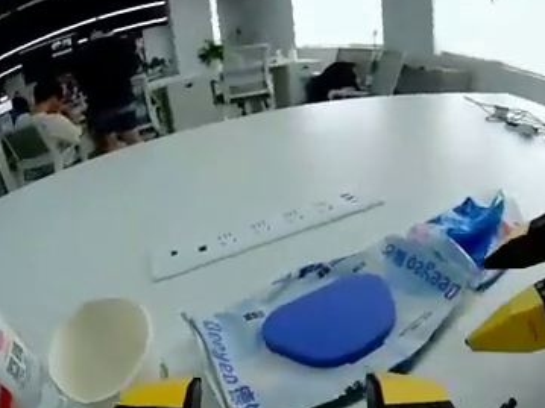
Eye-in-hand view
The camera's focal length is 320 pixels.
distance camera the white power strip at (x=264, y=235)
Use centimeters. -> 35.7 cm
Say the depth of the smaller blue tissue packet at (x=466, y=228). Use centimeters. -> 27.6 cm
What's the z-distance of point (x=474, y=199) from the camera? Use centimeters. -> 38.7 cm
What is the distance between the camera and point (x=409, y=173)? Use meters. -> 0.471 m
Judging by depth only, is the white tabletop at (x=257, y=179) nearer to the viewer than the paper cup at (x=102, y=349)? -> nope
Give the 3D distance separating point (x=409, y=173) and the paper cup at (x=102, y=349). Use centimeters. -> 46.3 cm
